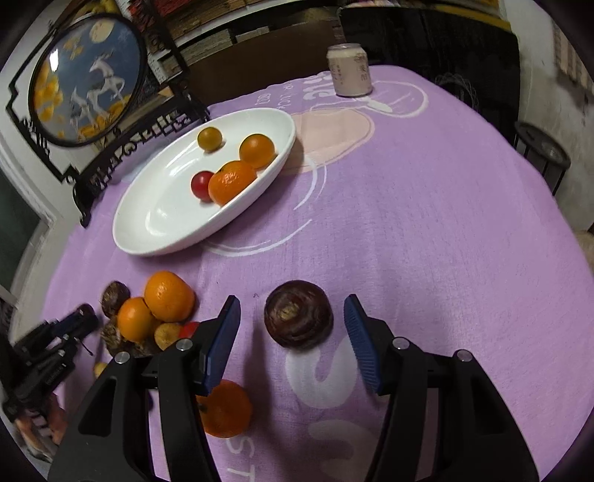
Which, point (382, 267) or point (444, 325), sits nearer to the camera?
point (444, 325)

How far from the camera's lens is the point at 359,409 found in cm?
9.4

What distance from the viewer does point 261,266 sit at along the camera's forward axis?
0.555ft

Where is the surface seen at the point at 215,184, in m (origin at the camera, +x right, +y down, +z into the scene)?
(-0.067, -0.050, 0.183)

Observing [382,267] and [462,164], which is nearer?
[382,267]

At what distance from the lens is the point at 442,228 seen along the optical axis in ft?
0.46

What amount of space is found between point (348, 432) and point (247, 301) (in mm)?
108

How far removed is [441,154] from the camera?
177mm

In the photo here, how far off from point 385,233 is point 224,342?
0.12 meters

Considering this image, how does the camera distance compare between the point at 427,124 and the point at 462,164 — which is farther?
the point at 427,124

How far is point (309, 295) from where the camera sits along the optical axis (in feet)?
0.39

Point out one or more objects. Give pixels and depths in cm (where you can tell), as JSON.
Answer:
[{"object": "drink can", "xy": [349, 70], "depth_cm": 26.9}, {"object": "dark water chestnut", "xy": [297, 313]}, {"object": "mandarin", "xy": [224, 408], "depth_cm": 9.2}]

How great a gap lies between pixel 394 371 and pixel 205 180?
0.21 metres

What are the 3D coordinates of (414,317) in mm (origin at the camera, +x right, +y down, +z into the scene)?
(69, 44, 113)

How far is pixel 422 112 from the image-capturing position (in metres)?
0.23

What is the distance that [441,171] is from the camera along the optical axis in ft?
0.55

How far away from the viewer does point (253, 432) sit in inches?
3.95

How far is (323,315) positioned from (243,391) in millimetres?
65
